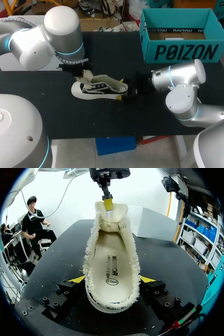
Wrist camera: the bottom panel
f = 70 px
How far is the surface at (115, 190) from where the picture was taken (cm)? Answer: 108.7 cm
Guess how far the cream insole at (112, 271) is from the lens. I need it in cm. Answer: 11.6 cm
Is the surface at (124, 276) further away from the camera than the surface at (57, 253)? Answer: no
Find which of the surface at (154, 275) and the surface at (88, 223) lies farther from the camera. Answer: the surface at (88, 223)
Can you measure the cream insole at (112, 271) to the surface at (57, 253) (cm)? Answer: 16.4 cm
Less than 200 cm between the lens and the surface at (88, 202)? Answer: yes
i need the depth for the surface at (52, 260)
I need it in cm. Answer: 14.1 cm
